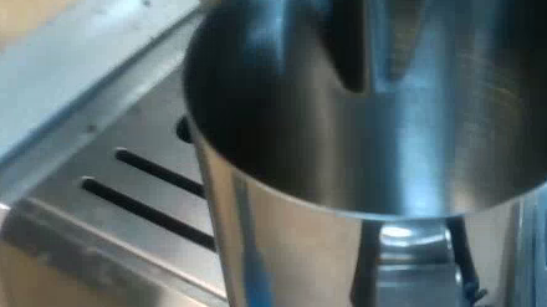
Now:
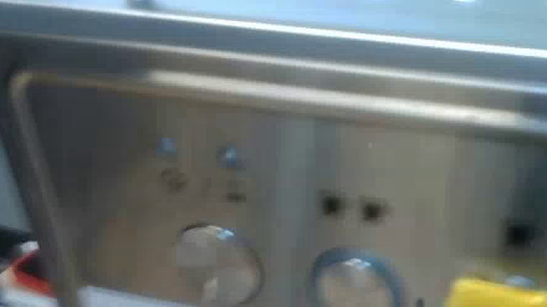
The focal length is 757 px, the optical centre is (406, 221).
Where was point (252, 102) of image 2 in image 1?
out of view
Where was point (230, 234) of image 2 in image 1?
out of view
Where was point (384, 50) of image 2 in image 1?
out of view
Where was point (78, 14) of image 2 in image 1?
out of view
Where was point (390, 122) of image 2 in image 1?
out of view
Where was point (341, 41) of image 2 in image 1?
out of view
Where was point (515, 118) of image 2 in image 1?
out of view
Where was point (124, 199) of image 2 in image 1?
out of view
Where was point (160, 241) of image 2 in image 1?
out of view
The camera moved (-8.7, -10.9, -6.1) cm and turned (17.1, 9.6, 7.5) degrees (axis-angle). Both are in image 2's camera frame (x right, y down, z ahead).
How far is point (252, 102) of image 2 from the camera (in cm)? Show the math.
In image 1: out of view, so can't triangulate
Depth ≈ 13.6 cm
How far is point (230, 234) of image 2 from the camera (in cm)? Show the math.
In image 1: out of view, so can't triangulate
Depth ≈ 15.4 cm
